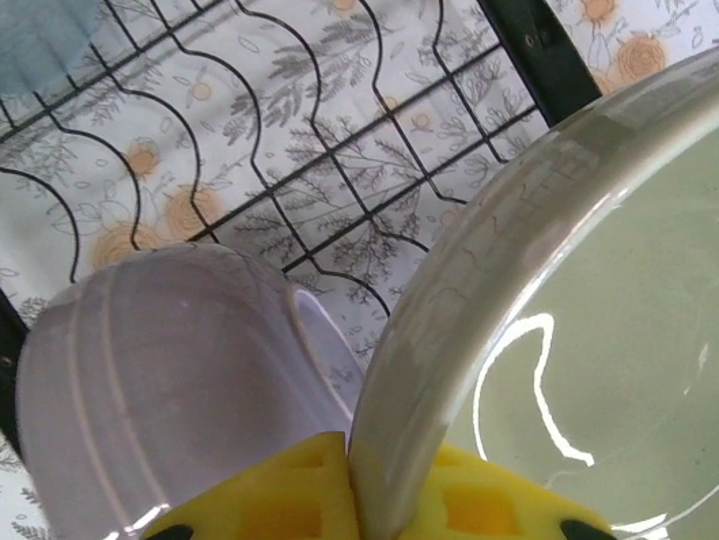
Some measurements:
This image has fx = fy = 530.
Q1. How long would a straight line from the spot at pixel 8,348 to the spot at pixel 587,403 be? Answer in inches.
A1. They're about 9 inches apart.

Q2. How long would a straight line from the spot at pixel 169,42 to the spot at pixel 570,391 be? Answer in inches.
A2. They're about 10 inches apart.

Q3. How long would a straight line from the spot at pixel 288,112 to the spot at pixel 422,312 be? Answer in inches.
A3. They're about 9 inches apart.

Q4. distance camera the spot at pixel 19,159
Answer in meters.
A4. It's roughly 0.28 meters from the lens.

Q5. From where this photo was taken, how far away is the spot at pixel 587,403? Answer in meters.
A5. About 0.13 meters from the camera.

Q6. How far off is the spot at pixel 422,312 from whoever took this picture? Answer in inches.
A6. The camera is 3 inches from the spot at pixel 422,312.

